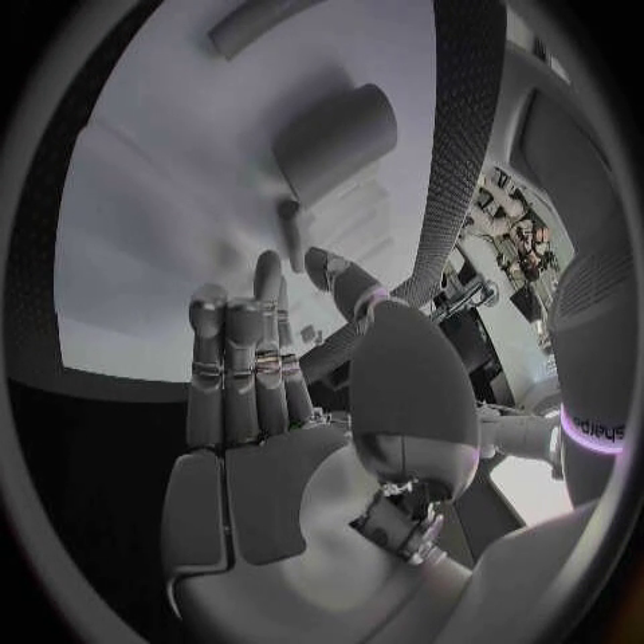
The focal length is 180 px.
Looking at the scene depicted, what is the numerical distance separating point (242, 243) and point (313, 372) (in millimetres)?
505

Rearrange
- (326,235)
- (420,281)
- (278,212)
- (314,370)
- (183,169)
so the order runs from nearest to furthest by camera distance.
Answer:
(183,169)
(278,212)
(326,235)
(420,281)
(314,370)

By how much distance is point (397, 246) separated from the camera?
0.215 m

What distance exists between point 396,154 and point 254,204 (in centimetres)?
11.2

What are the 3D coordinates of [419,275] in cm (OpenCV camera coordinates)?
(22.2, -7.9, 35.2)

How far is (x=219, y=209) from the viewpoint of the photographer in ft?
0.307

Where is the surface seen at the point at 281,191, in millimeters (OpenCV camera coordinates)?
(-23, -67, 104)

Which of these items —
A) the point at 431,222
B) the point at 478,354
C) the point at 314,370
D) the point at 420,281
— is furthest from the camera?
the point at 478,354

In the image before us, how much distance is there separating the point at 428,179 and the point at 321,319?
0.693 ft

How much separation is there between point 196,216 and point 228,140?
1.65 inches

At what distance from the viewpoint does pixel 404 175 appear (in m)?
0.129

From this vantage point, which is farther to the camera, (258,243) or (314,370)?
(314,370)

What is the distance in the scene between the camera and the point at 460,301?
87.5 cm

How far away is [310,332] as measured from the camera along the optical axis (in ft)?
0.869

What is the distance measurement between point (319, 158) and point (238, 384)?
3.67 inches

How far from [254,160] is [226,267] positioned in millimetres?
70

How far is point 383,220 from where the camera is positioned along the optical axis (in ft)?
0.538

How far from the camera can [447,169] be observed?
142mm

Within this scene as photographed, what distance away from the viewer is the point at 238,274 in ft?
0.456

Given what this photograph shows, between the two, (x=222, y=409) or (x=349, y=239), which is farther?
(x=349, y=239)

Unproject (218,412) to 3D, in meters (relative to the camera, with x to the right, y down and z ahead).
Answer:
(-0.048, 0.035, 0.075)

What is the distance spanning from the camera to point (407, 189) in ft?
0.473

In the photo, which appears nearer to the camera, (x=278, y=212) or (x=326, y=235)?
(x=278, y=212)
